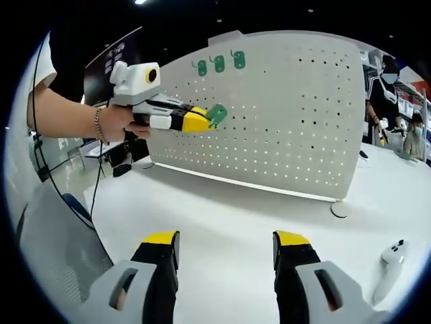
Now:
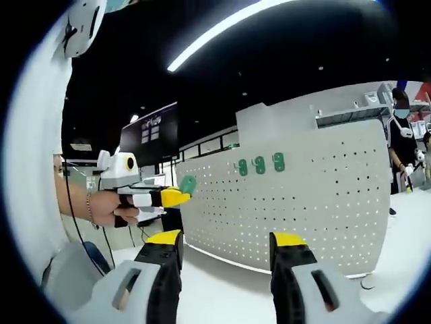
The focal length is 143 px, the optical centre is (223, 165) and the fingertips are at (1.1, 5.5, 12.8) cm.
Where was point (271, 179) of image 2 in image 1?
[230, 77]
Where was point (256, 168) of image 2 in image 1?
[215, 66]
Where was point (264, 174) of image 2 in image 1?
[224, 72]
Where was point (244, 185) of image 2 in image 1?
[203, 84]
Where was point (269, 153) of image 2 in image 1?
[229, 52]
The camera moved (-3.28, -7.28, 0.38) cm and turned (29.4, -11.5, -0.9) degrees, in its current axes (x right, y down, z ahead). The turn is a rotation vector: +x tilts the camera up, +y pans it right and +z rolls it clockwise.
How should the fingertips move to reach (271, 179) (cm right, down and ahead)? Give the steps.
Match in image 1: (230, 77)
Lens distortion: too large to triangulate
Depth ≈ 32.9 cm
Right of the camera ≈ 11.4 cm
Down from the camera ≈ 3.3 cm
From the fingertips = (right, down, depth) - fingertips = (11.4, 3.3, 32.9) - (1.1, 5.5, 12.8) = (10.3, -2.2, 20.1) cm
If I closed now, would that point be between the fingertips? no
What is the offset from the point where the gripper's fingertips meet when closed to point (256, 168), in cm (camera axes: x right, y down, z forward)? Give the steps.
Match in image 1: (215, 66)
Lens distortion: too large to triangulate
Depth ≈ 35.5 cm
Right of the camera ≈ 8.4 cm
Down from the camera ≈ 0.6 cm
From the fingertips = (right, down, depth) - fingertips = (8.4, 0.6, 35.5) - (1.1, 5.5, 12.8) = (7.3, -4.9, 22.7) cm
If I closed now, would that point be between the fingertips? no
